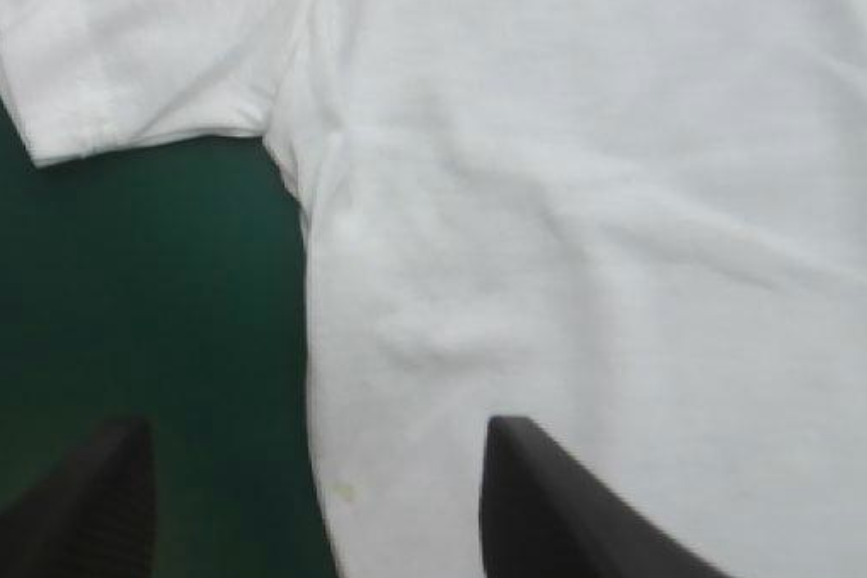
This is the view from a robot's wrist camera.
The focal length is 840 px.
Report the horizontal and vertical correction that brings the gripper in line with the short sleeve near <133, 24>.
2.0 inches to the left, then 1.9 inches up
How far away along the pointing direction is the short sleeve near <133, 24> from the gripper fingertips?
roughly 5.6 inches
